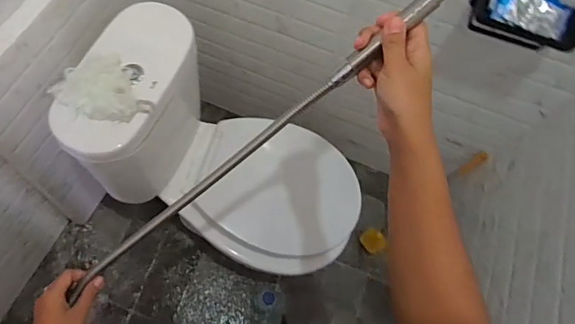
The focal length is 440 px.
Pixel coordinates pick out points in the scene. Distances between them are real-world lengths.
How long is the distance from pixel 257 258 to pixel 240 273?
40.1 centimetres

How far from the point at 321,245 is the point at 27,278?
0.95m

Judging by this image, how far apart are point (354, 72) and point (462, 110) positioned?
2.935ft

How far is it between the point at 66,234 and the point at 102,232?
0.396 ft

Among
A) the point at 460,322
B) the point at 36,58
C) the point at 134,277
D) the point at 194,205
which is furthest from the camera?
the point at 134,277

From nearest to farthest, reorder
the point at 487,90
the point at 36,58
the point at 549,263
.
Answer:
the point at 36,58
the point at 549,263
the point at 487,90

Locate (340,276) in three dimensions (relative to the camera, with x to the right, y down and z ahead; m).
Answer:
(0.162, 0.372, 1.524)

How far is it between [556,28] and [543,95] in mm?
309

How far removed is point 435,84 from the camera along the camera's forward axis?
1.31m

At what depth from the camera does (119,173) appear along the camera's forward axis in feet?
3.17

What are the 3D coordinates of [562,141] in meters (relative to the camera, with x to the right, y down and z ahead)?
(0.578, -0.048, 1.048)

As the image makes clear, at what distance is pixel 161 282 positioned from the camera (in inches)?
56.87

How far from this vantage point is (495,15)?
2.753 ft

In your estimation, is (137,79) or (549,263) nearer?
(137,79)

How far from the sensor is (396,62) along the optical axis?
450mm

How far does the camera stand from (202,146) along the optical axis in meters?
1.17

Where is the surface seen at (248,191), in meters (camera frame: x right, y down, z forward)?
(-0.104, 0.072, 1.126)

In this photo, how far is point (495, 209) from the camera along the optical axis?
121.2cm

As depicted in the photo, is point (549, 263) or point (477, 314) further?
point (549, 263)

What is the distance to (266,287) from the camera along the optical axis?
1492 mm

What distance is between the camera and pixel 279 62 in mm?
1331

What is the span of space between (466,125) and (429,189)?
0.93 metres

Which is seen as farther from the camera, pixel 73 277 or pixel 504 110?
pixel 504 110
